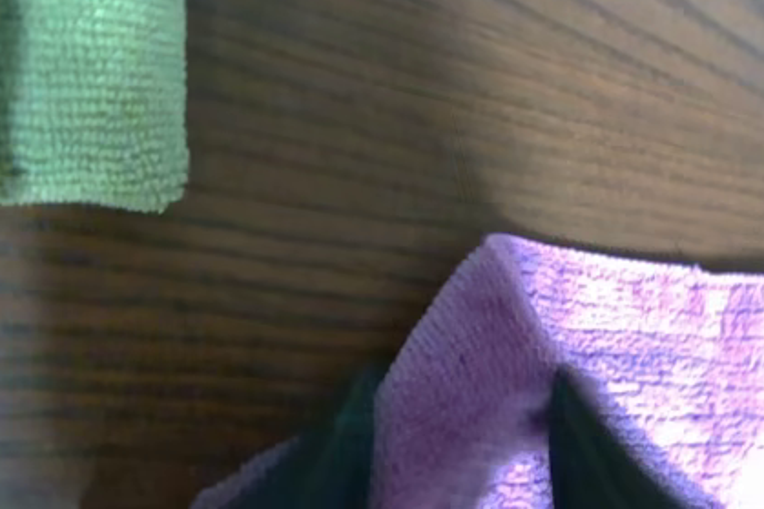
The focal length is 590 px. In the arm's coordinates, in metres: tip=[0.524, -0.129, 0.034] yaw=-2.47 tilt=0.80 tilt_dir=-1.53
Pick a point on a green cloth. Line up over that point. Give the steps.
Green cloth: at (26, 19)
Spot straight below the gripper: (355, 362)
Offset right in the picture: about -0.062 m
Offset up in the picture: about 0.053 m
Picture right, in the arm's axes = (cos(yaw), sin(yaw)) = (cos(-2.47), sin(-2.47)) = (-0.783, -0.622)
Picture up, in the arm's axes = (-sin(yaw), cos(yaw)) = (0.622, -0.783)
Move = offset right * picture right + offset up * picture up = -0.062 * (-0.783, -0.622) + 0.053 * (0.622, -0.783) = (0.082, -0.003) m
New position = tip + move = (0.524, -0.129) + (0.082, -0.003) = (0.606, -0.132) m
Length of the move = sqrt(0.082^2 + (-0.003)^2) = 0.082 m
Lined up before the move (within 0.02 m)? 0.082 >= 0.02, so no
